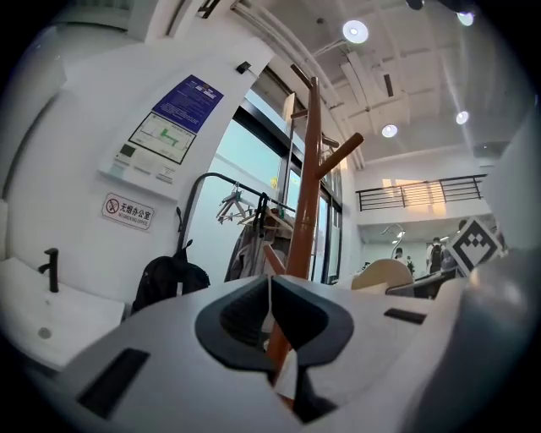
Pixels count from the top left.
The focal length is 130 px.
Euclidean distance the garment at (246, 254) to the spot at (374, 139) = 6.2 m
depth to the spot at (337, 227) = 3.3 m
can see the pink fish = no
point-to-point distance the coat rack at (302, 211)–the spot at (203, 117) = 0.9 m
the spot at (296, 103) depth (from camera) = 2.2 m
